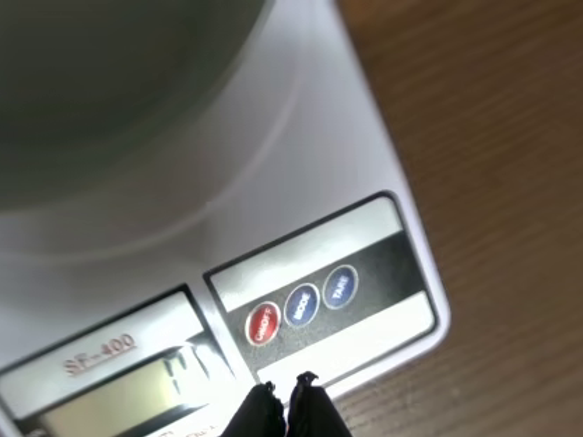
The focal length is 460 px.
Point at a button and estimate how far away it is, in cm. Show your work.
Pixel: (304, 304)
Opposite edges: (302, 285), (302, 324)
Apparent size = 324 - 285 = 39 px
Real size ≈ 1.4 cm
Depth = focal length · real size / apparent size = 460 · 1.4 / 39 = 16.5 cm
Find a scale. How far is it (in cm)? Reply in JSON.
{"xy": [378, 154], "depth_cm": 14.8}
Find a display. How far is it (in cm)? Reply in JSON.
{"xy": [119, 411], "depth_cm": 14.8}
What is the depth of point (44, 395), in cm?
14.2
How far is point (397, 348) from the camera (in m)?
0.163
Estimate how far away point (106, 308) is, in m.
0.141
